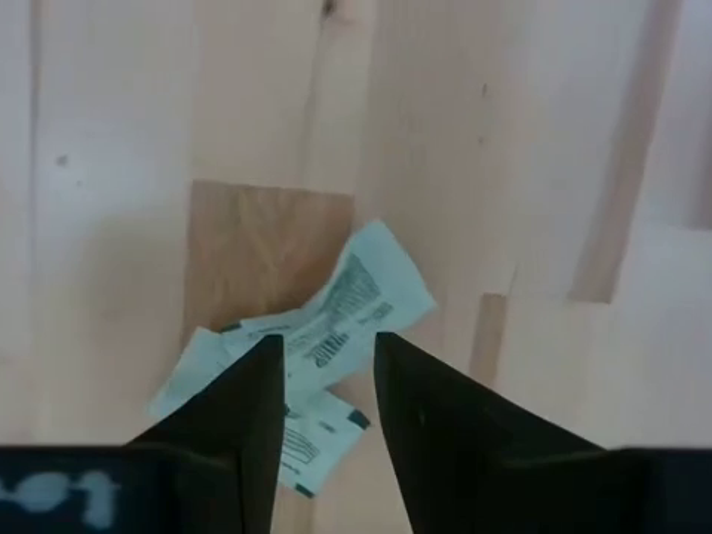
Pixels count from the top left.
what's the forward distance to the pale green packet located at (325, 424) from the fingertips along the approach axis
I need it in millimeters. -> The forward distance from the fingertips along the gripper's pointing direction to the pale green packet located at (325, 424) is 31 mm.
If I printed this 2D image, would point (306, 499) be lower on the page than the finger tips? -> Yes.
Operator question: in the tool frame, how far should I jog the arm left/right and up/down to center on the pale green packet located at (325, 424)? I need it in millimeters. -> The sideways and vertical offset from the gripper's axis to the pale green packet located at (325, 424) is 1 mm to the right and 43 mm down.
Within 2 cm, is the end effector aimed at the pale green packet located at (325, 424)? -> No
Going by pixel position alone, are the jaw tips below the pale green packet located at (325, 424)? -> No.
